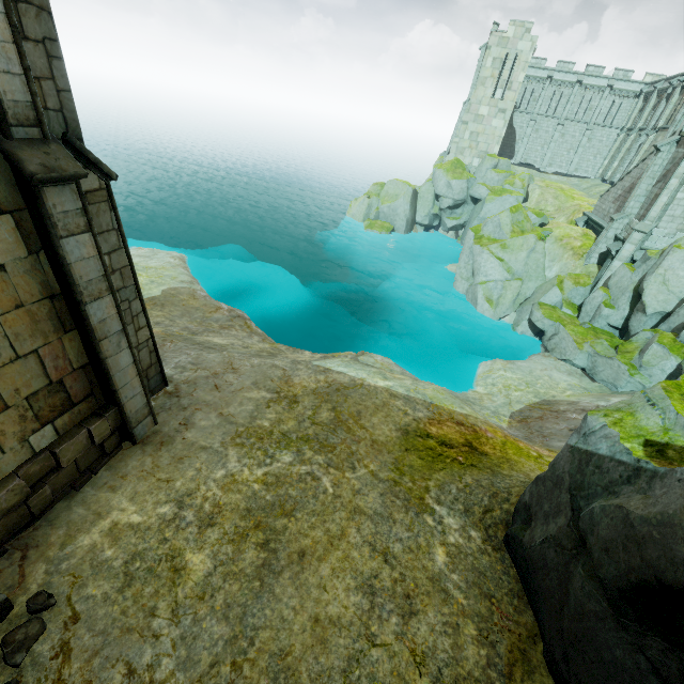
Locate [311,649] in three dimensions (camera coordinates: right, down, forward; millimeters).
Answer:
(-505, 5092, 5668)

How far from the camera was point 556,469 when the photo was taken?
6.52 m

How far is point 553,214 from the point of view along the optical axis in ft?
113

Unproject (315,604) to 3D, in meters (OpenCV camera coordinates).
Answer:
(-0.47, 4.73, 6.16)

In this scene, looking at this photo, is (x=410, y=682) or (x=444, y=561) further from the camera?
(x=444, y=561)

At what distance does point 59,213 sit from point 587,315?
87.2 feet

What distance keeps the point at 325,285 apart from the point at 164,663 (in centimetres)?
3099

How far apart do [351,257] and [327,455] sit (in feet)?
119

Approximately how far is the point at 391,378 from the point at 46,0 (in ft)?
38.0

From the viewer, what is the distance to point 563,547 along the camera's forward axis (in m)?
5.55

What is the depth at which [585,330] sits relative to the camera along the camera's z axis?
21062 mm

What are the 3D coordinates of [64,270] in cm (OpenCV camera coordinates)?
(-466, -119, 575)

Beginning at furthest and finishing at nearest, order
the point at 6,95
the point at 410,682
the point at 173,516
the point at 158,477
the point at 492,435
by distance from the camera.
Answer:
the point at 492,435 → the point at 158,477 → the point at 173,516 → the point at 410,682 → the point at 6,95

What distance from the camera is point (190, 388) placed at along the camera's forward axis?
1009cm

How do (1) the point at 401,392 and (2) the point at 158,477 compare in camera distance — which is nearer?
(2) the point at 158,477

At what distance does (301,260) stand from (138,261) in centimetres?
3693

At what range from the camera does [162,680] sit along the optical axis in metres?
5.17

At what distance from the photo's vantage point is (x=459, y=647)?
19.1ft

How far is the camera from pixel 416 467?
347 inches

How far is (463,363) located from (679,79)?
4159 cm

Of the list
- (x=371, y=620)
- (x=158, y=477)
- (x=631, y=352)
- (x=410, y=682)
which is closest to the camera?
(x=410, y=682)

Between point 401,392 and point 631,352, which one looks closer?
point 401,392

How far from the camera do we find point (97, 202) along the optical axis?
645 centimetres
